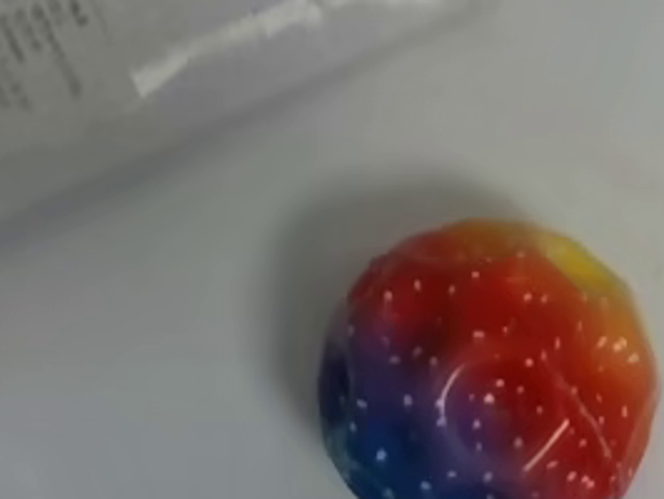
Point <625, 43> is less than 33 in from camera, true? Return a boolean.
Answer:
true
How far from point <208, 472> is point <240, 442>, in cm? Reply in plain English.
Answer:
In the real scene, point <240, 442> and point <208, 472> are separated by 1.0 cm, point to point.
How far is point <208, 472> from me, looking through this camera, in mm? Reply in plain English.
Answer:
Point <208, 472> has a depth from the camera of 343 mm.
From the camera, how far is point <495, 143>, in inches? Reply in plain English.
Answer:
Point <495, 143> appears at a camera distance of 13.6 in.
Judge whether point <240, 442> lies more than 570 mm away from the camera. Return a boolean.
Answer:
false
